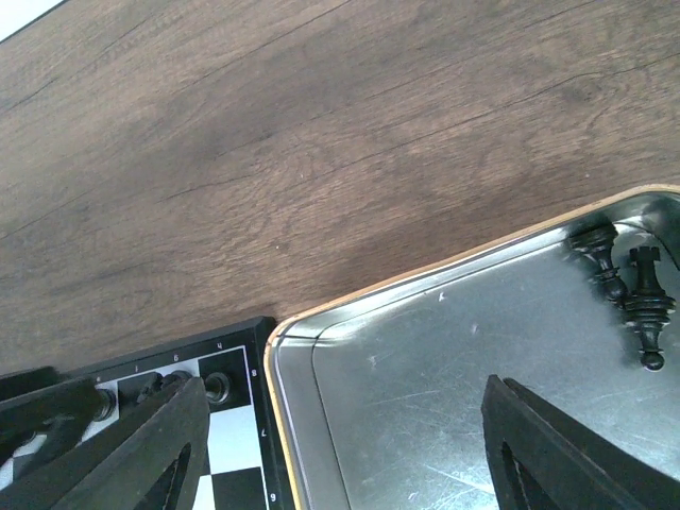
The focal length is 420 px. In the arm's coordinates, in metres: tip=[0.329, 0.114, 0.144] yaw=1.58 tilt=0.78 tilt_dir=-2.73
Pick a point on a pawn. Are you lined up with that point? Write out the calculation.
Pawn: pixel (648, 305)
Going straight down, the gripper lands at: (432, 385)
Gap right in the image ≈ 0.093 m
Gap up in the image ≈ 0.034 m
Image right, in the arm's axes = (cos(yaw), sin(yaw)) = (cos(1.58), sin(1.58)) = (-0.009, 1.000)
Image up, in the arm's axes = (-sin(yaw), cos(yaw)) = (-1.000, -0.009)
Move = gap right * image right + gap up * image up = 0.093 * (-0.009, 1.000) + 0.034 * (-1.000, -0.009) = (-0.035, 0.093) m
New position = tip + move = (0.329, 0.114) + (-0.035, 0.093) = (0.294, 0.207) m
Distance to move = sqrt((-0.035)^2 + 0.093^2) = 0.099 m
Lined up (within 0.02 m)? 0.099 >= 0.02, so no
